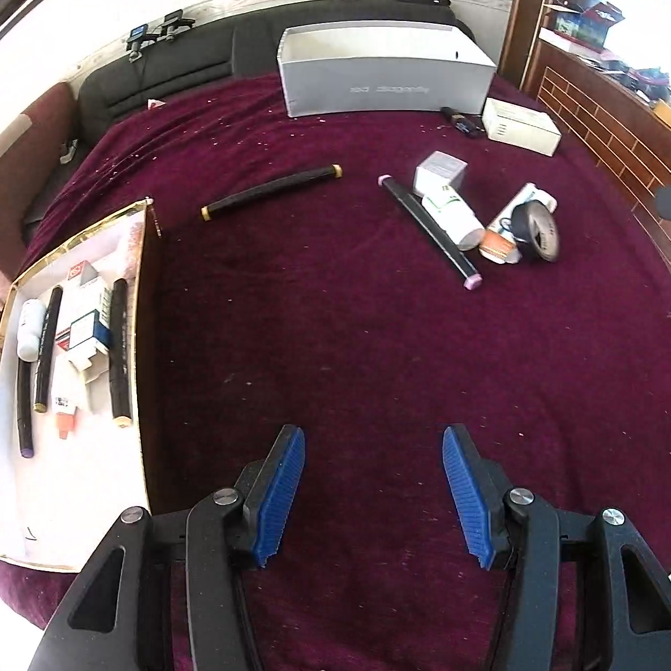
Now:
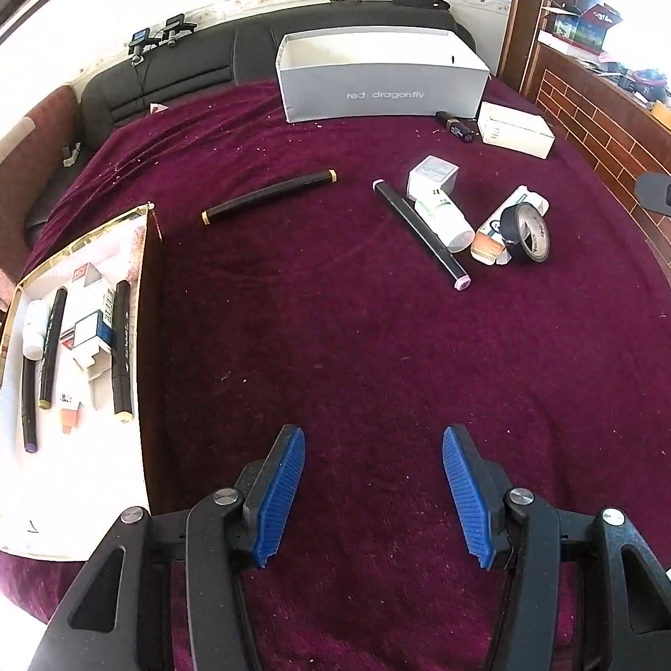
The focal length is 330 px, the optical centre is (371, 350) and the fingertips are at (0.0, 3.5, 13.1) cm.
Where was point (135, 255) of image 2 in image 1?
[133, 253]
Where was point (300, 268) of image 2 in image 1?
[304, 264]
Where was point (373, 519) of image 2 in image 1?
[383, 525]
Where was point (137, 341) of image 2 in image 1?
[135, 342]
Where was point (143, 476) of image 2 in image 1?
[143, 479]
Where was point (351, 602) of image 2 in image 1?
[362, 610]
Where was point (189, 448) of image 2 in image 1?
[191, 449]
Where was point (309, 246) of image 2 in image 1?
[313, 242]
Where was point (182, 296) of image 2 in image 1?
[182, 294]
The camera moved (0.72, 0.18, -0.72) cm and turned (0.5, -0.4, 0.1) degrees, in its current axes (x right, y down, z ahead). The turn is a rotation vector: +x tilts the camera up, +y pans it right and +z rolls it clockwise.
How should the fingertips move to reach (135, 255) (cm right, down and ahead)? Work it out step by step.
In image 1: (133, 253)
Lens distortion: too large to triangulate
Estimated depth: about 23.3 cm
Right of the camera: about -21.3 cm
Down from the camera: about -8.5 cm
Offset = (right, down, depth) - fingertips = (-21.3, -8.5, 23.3) - (0.0, 3.5, 13.1) = (-21.3, -12.0, 10.2) cm
Between the fingers? no
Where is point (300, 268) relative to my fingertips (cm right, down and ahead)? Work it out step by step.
In image 1: (304, 264)
Lens distortion: small
Corrected for the turn = (304, 264) rotated by (-0.5, 0.4, -0.1) degrees = (306, 267)
Disparity in x = 306 - 300 = 6 px, too small to triangulate
Estimated depth: about 26.8 cm
Right of the camera: about -6.0 cm
Down from the camera: about -6.9 cm
Offset = (right, down, depth) - fingertips = (-6.0, -6.9, 26.8) - (0.0, 3.5, 13.1) = (-6.0, -10.4, 13.7) cm
Between the fingers? no
